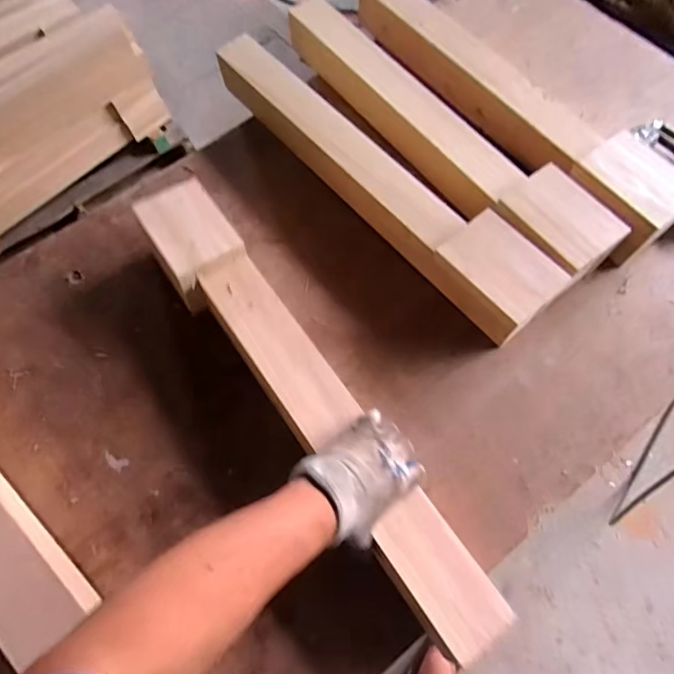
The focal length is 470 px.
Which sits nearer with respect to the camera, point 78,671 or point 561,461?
point 78,671

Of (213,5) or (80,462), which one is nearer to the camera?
(80,462)

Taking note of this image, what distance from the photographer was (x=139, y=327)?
0.751 metres

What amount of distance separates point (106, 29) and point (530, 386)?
1.674 meters

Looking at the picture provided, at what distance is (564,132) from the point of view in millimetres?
766

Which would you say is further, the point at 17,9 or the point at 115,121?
the point at 17,9

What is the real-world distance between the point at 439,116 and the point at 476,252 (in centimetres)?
30.3

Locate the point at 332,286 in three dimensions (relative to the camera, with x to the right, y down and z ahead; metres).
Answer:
(-0.007, -0.084, 0.789)

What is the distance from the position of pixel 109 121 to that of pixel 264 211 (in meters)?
1.202

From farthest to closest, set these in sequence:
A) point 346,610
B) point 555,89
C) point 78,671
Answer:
point 555,89 → point 346,610 → point 78,671

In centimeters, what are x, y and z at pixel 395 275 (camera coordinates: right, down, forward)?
(9.6, -10.1, 78.3)

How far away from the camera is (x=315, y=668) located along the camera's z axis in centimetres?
57.3

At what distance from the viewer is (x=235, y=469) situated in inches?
26.50

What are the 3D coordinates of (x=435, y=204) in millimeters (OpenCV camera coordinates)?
(154, -207, 739)

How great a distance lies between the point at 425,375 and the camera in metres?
0.709

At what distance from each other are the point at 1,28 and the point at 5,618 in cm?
230.5

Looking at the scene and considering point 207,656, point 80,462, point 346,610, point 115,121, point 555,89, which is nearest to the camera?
point 207,656

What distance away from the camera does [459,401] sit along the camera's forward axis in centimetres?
69.0

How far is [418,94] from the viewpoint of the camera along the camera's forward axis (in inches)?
32.96

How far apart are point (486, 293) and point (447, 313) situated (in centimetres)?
10.5

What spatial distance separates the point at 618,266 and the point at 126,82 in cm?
165.9

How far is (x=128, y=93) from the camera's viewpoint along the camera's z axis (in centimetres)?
166.7

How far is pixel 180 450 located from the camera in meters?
0.684
